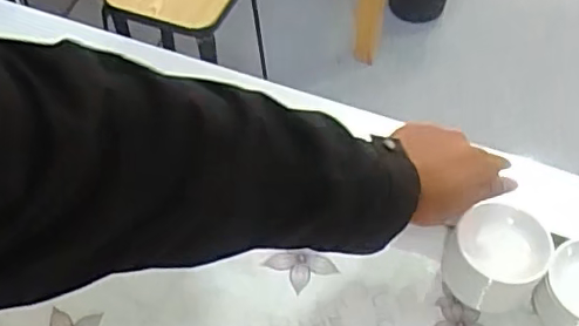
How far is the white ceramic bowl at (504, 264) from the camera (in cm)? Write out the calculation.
Opposite edges: (441, 255), (552, 255)
Real size ≈ 10.4 cm
Size in pixels = 552 - 441 = 111 px
Focal length ≈ 670 px
Depth = focal length · real size / size in pixels = 670 · 10.4 / 111 = 62.8 cm
